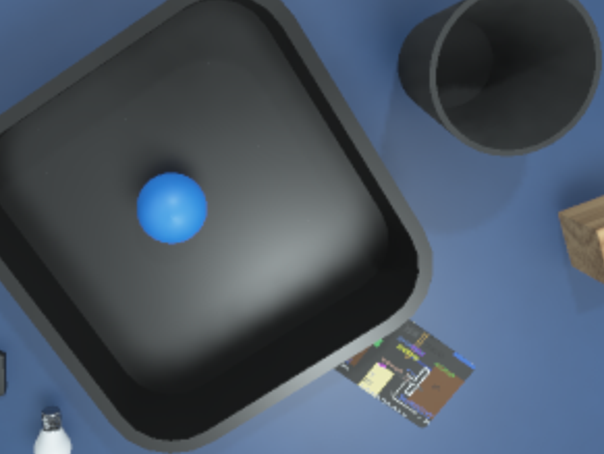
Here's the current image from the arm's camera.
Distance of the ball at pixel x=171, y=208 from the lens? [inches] 15.2
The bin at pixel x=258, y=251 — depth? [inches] 17.5
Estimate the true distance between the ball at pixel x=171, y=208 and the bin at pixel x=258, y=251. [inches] 3.0
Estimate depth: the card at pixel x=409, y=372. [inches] 19.1
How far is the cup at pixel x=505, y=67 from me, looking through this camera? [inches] 16.9
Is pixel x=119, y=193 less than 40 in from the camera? Yes
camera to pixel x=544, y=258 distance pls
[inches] 19.0
